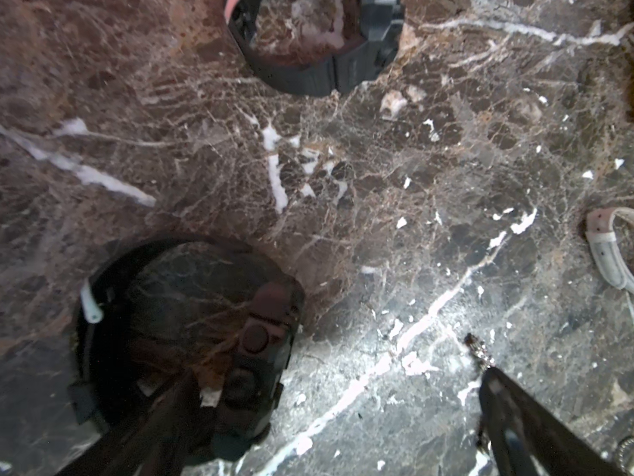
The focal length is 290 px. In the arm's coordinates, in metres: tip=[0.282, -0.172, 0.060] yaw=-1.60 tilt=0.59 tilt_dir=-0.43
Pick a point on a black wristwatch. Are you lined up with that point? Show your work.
Black wristwatch: pixel (368, 52)
Going straight down, the gripper lands at: (312, 336)
Offset right in the picture ≈ 0.016 m
Offset up in the picture ≈ 0.113 m
Picture right, in the arm's axes = (cos(yaw), sin(yaw)) = (cos(-1.60), sin(-1.60)) = (-0.029, -1.000)
Picture up, in the arm's axes = (-sin(yaw), cos(yaw)) = (1.000, -0.029)
Move = offset right * picture right + offset up * picture up = 0.016 * (-0.029, -1.000) + 0.113 * (1.000, -0.029) = (0.113, -0.019) m
Goal = tip + move = (0.282, -0.172) + (0.113, -0.019) = (0.395, -0.191) m
Distance to move = sqrt(0.113^2 + (-0.019)^2) = 0.115 m
Lined up (within 0.02 m)? 0.115 >= 0.02, so no
